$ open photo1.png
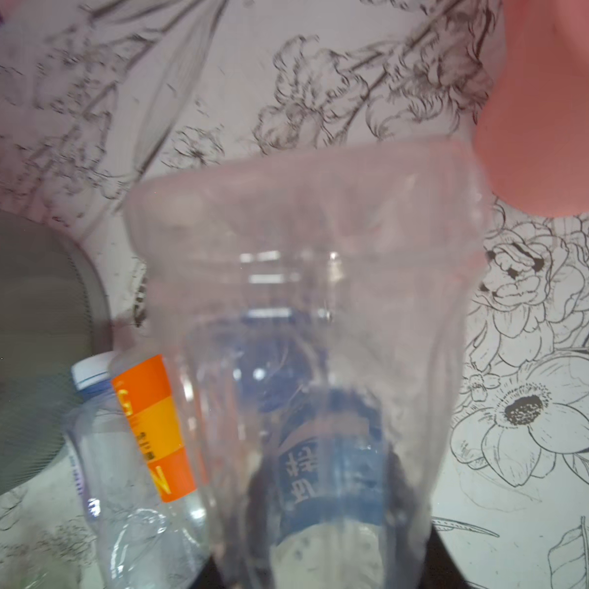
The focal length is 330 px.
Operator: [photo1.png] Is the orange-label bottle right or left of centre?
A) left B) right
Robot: A
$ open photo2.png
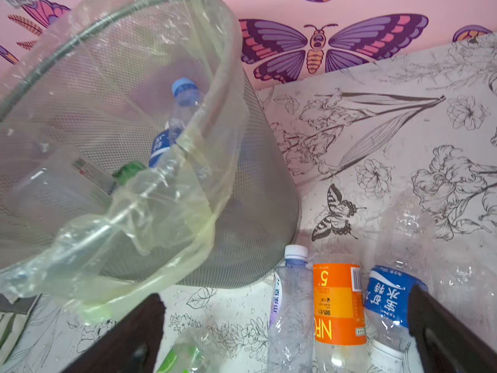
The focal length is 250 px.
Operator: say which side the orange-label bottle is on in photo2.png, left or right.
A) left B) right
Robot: B
